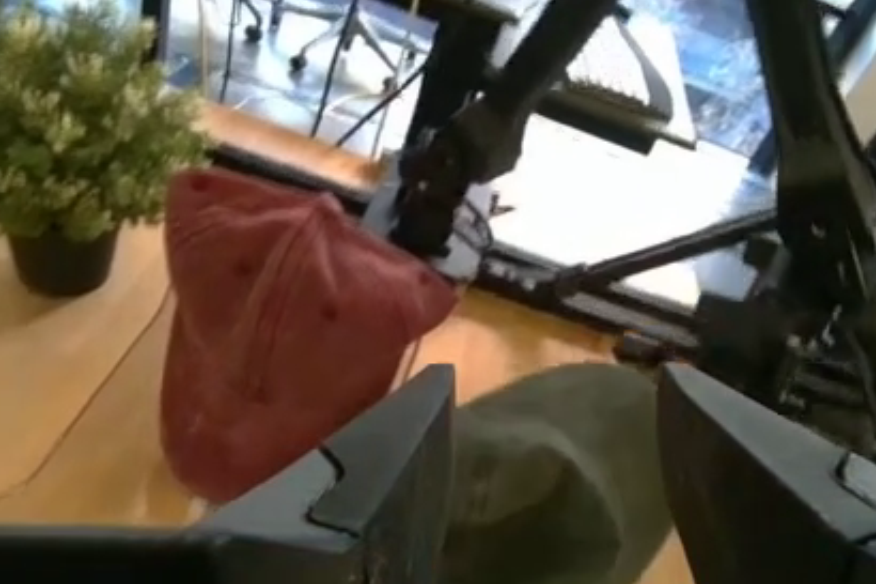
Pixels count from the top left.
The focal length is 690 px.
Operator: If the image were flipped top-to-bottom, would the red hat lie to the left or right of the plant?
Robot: right
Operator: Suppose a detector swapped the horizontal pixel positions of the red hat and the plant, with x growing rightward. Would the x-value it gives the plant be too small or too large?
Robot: too large
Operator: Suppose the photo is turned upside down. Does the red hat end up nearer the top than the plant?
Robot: yes
